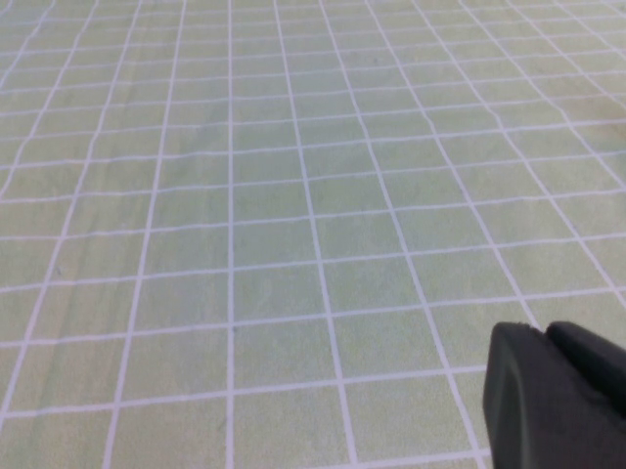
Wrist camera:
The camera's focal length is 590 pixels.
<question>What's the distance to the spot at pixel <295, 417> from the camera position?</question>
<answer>Close to 25.8 cm.</answer>
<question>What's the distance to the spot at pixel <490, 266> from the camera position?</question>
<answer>Close to 32.8 cm.</answer>
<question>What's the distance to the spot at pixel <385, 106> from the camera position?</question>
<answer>Close to 47.5 cm.</answer>
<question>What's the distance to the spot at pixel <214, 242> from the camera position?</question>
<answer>Close to 35.1 cm.</answer>
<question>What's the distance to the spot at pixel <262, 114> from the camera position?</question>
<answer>Close to 47.1 cm.</answer>
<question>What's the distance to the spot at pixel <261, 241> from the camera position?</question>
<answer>Close to 35.1 cm.</answer>
